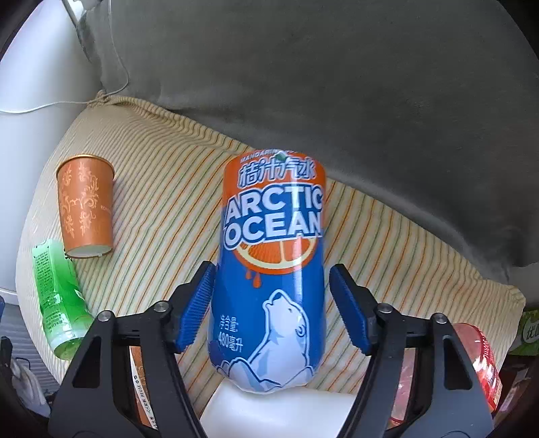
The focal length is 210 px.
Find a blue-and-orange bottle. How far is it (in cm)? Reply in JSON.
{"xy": [273, 270], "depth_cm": 8.4}
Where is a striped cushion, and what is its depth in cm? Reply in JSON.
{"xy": [162, 189], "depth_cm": 16.8}
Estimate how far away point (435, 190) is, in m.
0.139
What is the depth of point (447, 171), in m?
0.117
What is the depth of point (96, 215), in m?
0.125
